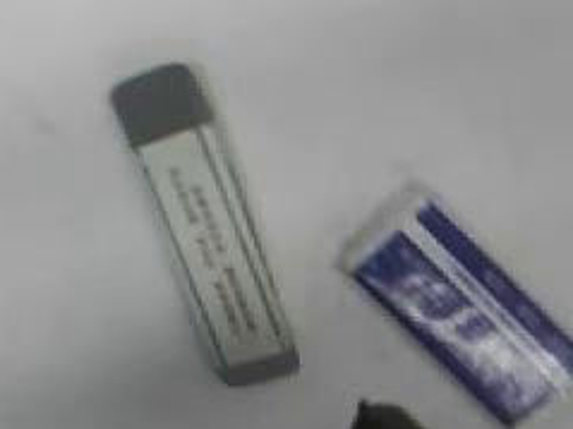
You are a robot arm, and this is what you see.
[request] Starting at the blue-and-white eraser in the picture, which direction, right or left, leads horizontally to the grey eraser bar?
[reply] left
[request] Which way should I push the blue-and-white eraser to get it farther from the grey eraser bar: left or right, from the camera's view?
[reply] right
